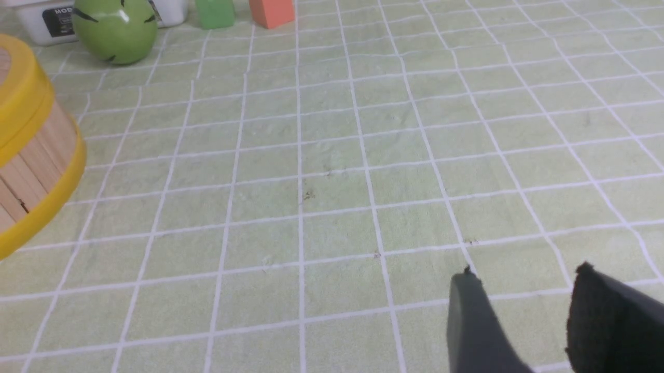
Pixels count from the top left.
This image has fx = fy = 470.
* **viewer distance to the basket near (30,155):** 310 millimeters.
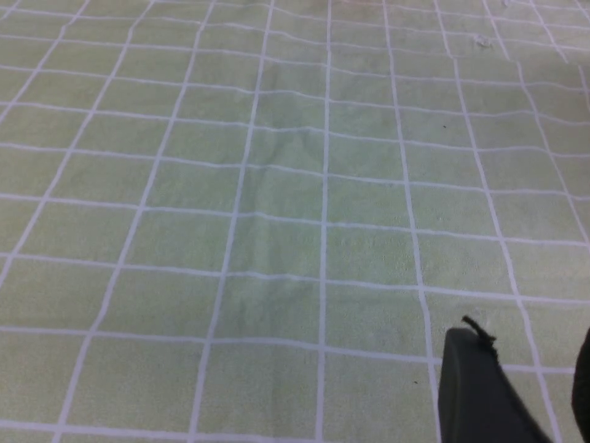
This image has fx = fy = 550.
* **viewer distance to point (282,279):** 299 millimeters.
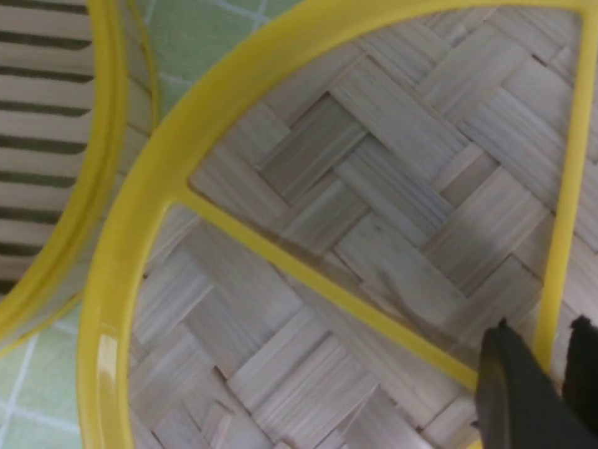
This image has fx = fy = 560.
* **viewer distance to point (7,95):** 250 millimeters.
